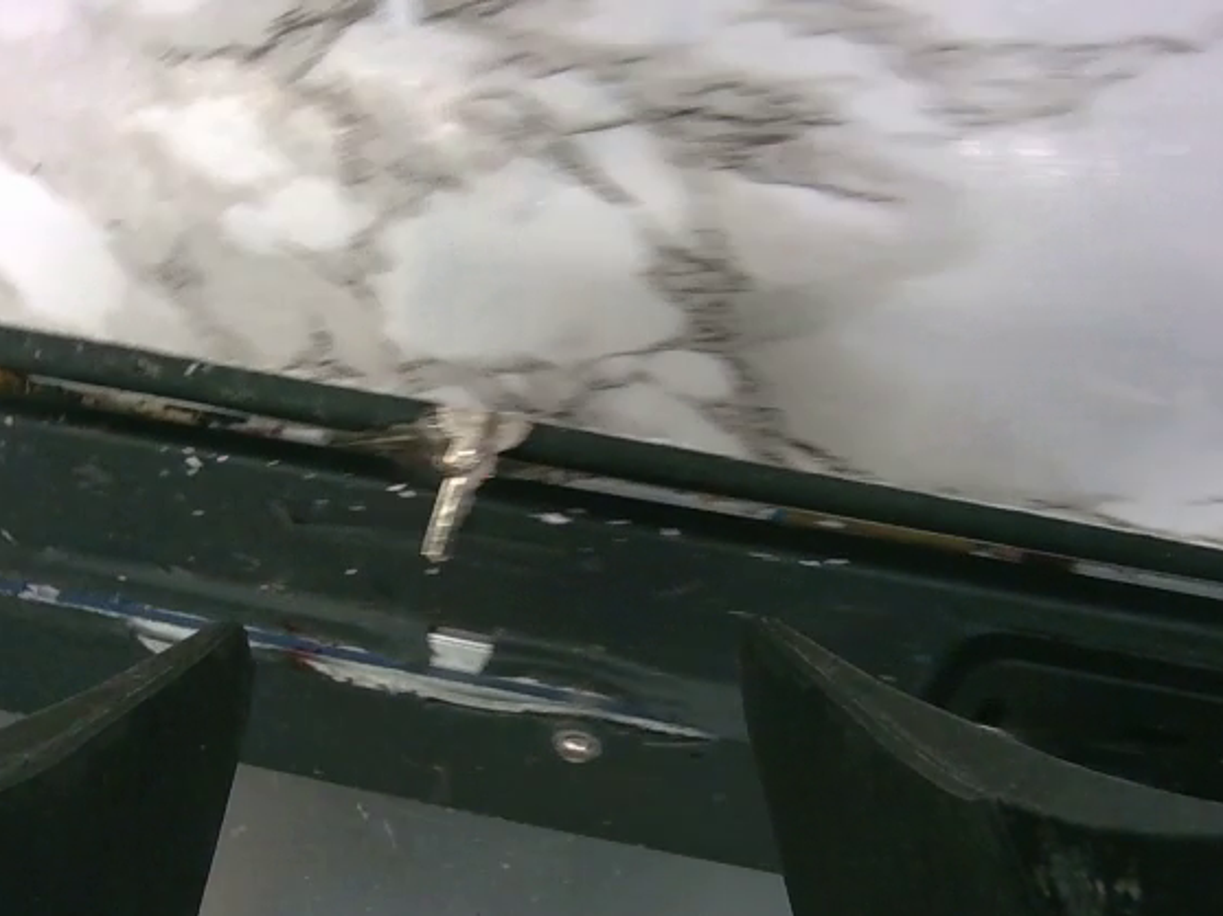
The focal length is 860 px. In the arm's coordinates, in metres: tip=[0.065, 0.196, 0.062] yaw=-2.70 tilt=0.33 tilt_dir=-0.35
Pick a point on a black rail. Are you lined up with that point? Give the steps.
Black rail: at (875, 603)
Where the gripper would land: (559, 474)
Gap right in the picture ≈ 0.073 m
Gap up in the picture ≈ -0.026 m
Picture right, in the arm's axes = (cos(yaw), sin(yaw)) = (cos(-2.70), sin(-2.70)) = (-0.904, -0.427)
Picture up, in the arm's axes = (-sin(yaw), cos(yaw)) = (0.427, -0.904)
Move = gap right × picture right + gap up × picture up = 0.073 × (-0.904, -0.427) + (-0.026) × (0.427, -0.904) = (-0.077, -0.008) m
New position = tip + move = (0.065, 0.196) + (-0.077, -0.008) = (-0.012, 0.188) m
Length of the move = √((-0.077)² + (-0.008)²) = 0.077 m
Lined up (within 0.02 m)? 0.077 ≥ 0.02, so no
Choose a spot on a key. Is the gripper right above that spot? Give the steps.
Key: at (450, 478)
Where the gripper would land: (559, 474)
Gap right in the picture ≈ -0.025 m
Gap up in the picture ≈ -0.004 m
Picture right, in the arm's axes = (cos(yaw), sin(yaw)) = (cos(-2.70), sin(-2.70)) = (-0.904, -0.427)
Picture up, in the arm's axes = (-sin(yaw), cos(yaw)) = (0.427, -0.904)
Move = gap right × picture right + gap up × picture up = -0.025 × (-0.904, -0.427) + (-0.004) × (0.427, -0.904) = (0.021, 0.014) m
New position = tip + move = (0.065, 0.196) + (0.021, 0.014) = (0.086, 0.210) m
Length of the move = √(0.021² + 0.014²) = 0.025 m
Lined up (within 0.02 m)? 0.025 ≥ 0.02, so no
